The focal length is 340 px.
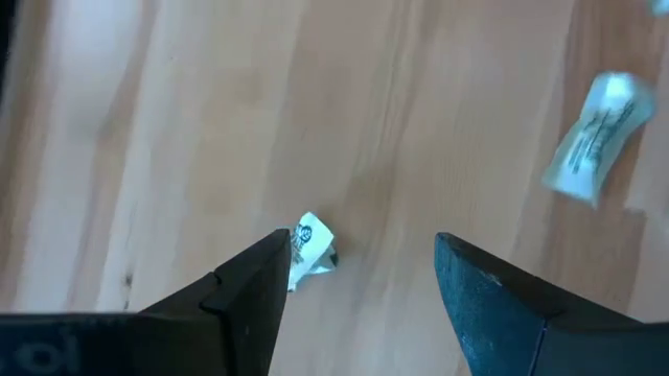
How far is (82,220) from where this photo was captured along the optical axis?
0.208m

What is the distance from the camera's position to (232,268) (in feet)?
0.258

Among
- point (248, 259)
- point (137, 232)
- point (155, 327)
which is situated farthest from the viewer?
point (137, 232)

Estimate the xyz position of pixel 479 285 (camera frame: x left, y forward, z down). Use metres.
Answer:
(-0.036, 0.085, 0.024)

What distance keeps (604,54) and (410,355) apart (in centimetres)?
18.0

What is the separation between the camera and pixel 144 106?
20.1 cm

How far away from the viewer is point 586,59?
0.539ft

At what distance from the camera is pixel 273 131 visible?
18.9 cm

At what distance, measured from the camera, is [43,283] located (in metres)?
0.212

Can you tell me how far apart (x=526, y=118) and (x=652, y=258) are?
8.9 cm

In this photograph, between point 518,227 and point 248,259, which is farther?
point 518,227

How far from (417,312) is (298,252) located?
0.070 m

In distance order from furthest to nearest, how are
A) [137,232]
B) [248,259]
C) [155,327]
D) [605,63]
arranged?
[137,232], [605,63], [248,259], [155,327]

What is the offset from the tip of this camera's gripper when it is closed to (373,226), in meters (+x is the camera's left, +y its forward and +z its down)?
(-0.009, 0.071, -0.001)

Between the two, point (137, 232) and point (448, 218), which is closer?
point (448, 218)

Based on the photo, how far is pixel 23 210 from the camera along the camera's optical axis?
214 millimetres

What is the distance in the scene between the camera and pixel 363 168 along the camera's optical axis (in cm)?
18.1

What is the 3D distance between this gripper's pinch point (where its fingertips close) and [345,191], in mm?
76

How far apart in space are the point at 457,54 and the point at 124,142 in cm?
19.7

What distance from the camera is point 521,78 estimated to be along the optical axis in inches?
6.66

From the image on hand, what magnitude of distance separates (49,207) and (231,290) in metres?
0.215

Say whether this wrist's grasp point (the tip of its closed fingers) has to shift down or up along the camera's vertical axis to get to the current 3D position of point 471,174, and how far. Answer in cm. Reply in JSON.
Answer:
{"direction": "up", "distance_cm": 2.8}

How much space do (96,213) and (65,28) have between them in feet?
0.385

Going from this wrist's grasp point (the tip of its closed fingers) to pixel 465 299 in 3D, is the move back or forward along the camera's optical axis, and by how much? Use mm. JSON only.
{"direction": "back", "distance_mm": 18}

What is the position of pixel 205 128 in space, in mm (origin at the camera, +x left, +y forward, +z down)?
(76, 195, -36)

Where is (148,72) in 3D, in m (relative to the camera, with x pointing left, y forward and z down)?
(0.112, 0.200, -0.071)

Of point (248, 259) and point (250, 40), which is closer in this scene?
point (248, 259)
